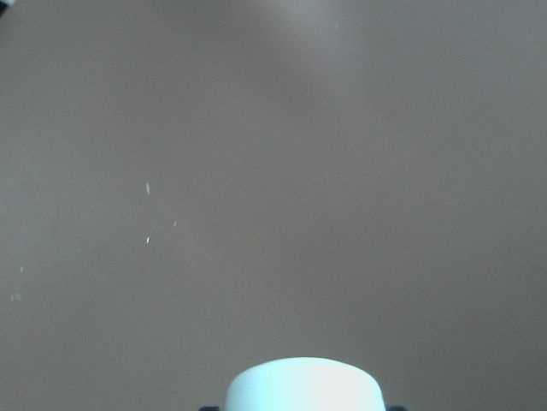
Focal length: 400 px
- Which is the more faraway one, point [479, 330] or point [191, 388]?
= point [191, 388]
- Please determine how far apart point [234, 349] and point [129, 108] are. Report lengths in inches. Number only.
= 8.6
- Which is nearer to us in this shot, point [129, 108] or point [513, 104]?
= point [513, 104]
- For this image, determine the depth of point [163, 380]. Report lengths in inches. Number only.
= 13.6
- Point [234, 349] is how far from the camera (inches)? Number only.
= 12.9
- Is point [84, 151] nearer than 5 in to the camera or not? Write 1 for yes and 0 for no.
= 0
